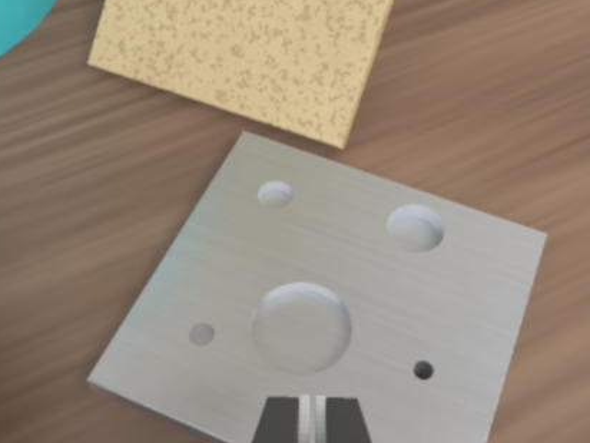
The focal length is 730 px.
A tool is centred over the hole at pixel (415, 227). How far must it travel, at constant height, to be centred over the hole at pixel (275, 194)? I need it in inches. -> 1.6
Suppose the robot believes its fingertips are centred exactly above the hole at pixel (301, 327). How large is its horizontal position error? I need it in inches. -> 1.4
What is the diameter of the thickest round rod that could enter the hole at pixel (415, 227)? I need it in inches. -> 0.6
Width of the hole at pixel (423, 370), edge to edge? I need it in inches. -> 0.2
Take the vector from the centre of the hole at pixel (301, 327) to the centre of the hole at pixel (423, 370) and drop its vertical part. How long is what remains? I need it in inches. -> 1.3
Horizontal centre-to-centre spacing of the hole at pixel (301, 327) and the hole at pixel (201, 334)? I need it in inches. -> 1.0
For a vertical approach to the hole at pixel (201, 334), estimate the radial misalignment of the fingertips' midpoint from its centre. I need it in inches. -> 1.7
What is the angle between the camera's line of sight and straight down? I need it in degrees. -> 35
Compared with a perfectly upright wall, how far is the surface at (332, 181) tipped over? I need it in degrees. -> 90
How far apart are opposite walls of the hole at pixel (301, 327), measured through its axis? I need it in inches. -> 1.0
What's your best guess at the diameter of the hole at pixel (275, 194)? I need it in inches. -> 0.4
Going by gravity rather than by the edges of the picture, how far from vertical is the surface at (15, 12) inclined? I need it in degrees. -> 13
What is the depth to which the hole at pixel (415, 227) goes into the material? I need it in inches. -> 0.2
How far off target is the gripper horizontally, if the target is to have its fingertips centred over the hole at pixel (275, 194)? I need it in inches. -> 3.1
